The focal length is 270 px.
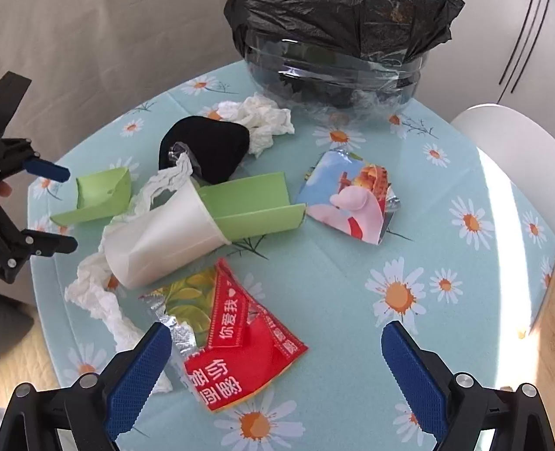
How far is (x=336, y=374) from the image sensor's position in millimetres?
173

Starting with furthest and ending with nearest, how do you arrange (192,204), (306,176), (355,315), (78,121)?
(78,121) → (306,176) → (355,315) → (192,204)

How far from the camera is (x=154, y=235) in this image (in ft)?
0.566

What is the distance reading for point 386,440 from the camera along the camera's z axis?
141mm

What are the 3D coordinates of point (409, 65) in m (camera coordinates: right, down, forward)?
(0.133, -0.165, 0.212)

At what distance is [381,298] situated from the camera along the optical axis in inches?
7.95

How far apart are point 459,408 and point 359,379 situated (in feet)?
0.453

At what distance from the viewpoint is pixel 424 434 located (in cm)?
14.0

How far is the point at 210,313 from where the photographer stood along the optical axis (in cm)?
19.0

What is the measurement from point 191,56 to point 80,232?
51.7 cm

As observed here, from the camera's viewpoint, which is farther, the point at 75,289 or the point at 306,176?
the point at 306,176

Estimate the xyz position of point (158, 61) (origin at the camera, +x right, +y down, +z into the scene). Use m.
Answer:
(-0.270, -0.388, 0.493)

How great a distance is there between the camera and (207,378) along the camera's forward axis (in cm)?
15.4

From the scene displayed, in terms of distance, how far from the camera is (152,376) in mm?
82

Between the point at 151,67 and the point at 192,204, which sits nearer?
the point at 192,204

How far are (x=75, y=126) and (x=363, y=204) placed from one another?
0.620m

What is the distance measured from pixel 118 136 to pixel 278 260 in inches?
11.73

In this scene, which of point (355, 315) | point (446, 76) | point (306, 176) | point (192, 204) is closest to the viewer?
point (192, 204)

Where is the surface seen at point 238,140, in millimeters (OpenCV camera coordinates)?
(-37, -81, 243)

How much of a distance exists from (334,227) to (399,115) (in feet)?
0.749

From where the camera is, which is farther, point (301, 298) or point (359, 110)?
point (359, 110)

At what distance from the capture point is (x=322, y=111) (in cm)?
28.8

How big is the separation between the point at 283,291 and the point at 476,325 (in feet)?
0.603
